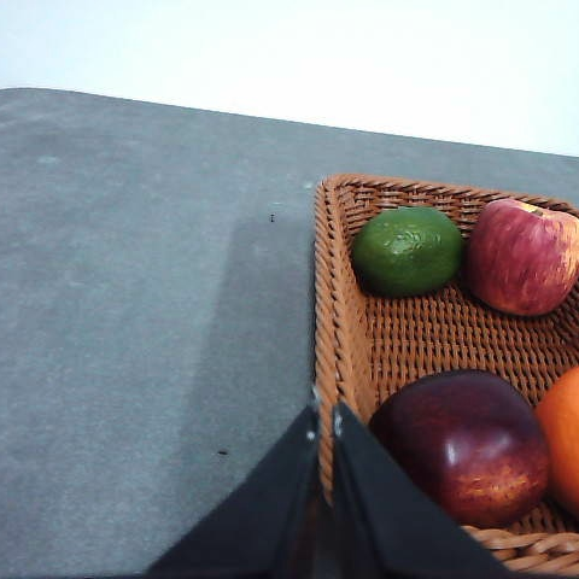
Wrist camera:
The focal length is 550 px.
In the wrist camera image, which vertical direction is the basket at pixel (x=376, y=343) from the green fruit at pixel (x=408, y=247)? Reply with down or up. Answer: down
Estimate the width of the green fruit at pixel (x=408, y=247): is it above 10 cm? Return a boolean. Answer: false
The camera is staying still. Which way should the green fruit at pixel (x=408, y=247) move so it's centred from side to side in the photo? Answer: left
